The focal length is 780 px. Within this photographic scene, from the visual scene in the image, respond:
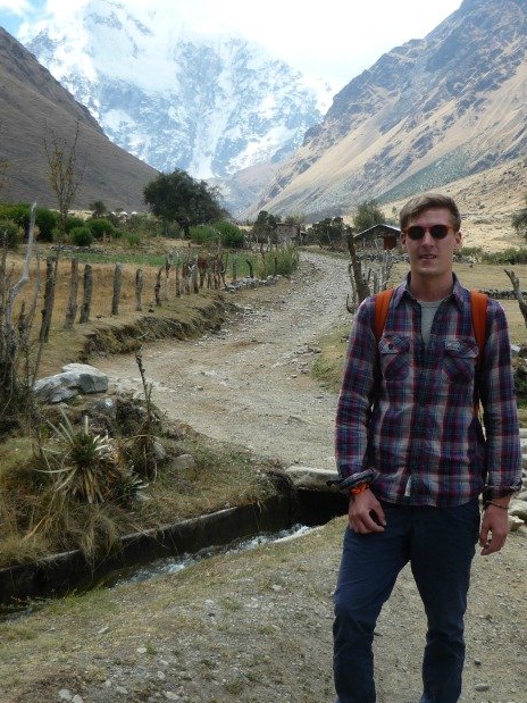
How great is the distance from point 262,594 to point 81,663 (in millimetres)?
1631

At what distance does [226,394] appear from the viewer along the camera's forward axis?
13021mm

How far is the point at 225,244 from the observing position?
171ft

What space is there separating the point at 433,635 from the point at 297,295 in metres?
27.5

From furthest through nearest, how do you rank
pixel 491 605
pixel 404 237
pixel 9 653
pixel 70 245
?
pixel 70 245 → pixel 491 605 → pixel 9 653 → pixel 404 237

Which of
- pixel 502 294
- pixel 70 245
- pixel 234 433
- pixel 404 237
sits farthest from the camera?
pixel 70 245

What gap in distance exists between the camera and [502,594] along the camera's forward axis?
5.40 metres

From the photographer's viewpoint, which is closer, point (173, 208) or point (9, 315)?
point (9, 315)

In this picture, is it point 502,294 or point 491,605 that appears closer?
point 491,605

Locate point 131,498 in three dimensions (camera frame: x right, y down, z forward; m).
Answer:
(-1.30, 1.44, 7.63)

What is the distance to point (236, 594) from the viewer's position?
5.08 m

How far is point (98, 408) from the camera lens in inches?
339

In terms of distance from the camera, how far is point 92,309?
64.5ft

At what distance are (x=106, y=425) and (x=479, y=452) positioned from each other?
6.03m

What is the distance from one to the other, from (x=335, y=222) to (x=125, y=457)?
60.3m

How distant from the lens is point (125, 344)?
1654 cm

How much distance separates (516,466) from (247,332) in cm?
1843

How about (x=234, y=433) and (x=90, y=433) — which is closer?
(x=90, y=433)

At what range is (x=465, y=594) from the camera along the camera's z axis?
302 centimetres

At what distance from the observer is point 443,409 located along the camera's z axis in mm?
2886

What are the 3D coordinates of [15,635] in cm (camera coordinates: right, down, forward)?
(-169, 194, 524)

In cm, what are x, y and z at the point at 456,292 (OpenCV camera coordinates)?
(72, -22, 295)

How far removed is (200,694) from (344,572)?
1.27 m
